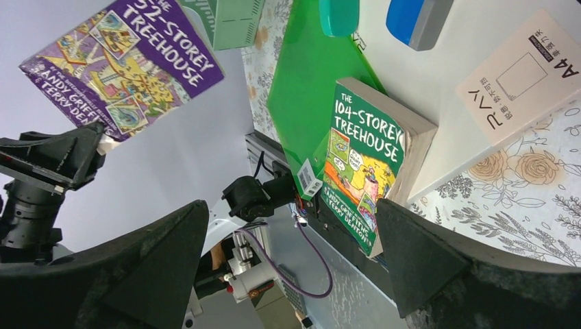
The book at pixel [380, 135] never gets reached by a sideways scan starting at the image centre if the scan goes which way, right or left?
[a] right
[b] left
[b]
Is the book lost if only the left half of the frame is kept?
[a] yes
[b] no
[a]
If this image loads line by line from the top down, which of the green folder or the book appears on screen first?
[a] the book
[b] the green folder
[b]
